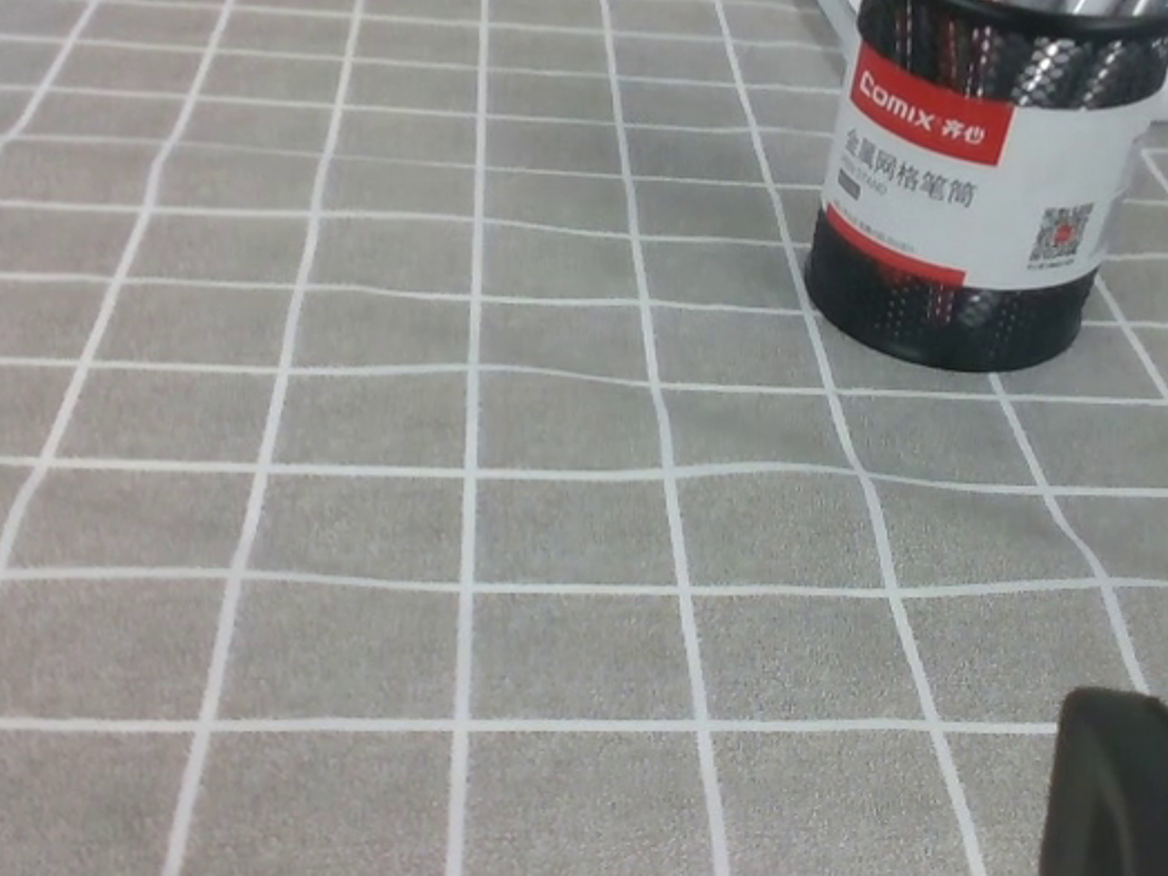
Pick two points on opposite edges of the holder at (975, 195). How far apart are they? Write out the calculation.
Actual span ≈ 7.4 cm
Opposite edges: (836, 124), (1131, 171)
Span in the image = √((1131 − 836)² + (171 − 124)²) = 299 px
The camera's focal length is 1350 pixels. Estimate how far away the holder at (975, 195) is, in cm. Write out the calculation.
Depth = focal length × actual span / span in the image = 1350 × 7.4 / 299 = 33.4 cm
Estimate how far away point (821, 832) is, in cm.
24.3
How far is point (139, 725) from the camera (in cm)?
26.1
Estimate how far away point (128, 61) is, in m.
0.49
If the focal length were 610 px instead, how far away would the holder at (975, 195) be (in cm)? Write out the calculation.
Depth = focal length × actual span / span in the image = 610 × 7.4 / 299 = 15.1 cm
